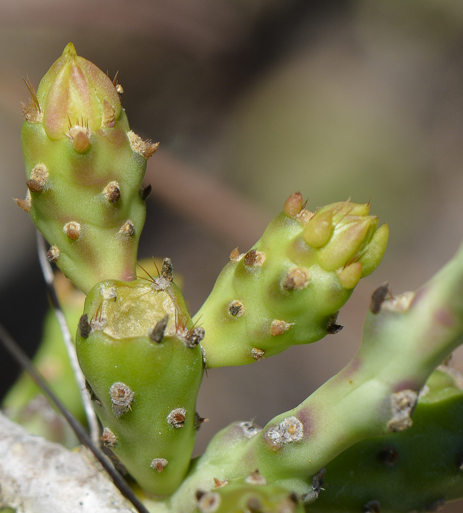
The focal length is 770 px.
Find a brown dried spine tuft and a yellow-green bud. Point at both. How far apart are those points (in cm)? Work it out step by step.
Brown dried spine tuft: at (32, 105), depth ≈ 12.7 cm
Yellow-green bud: at (76, 98), depth ≈ 12.6 cm
Offset across the image ≈ 0.7 cm
Depth offset = 12.7 − 12.6 = 0.1 cm
Distance = √(offset across the image² + depth offset²) = √(0.7² + 0.1²) = 0.7 cm
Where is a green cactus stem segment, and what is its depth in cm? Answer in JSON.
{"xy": [84, 172], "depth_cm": 12.6}
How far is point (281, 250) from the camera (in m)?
0.124
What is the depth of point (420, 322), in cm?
10.7
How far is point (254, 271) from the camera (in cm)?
12.7
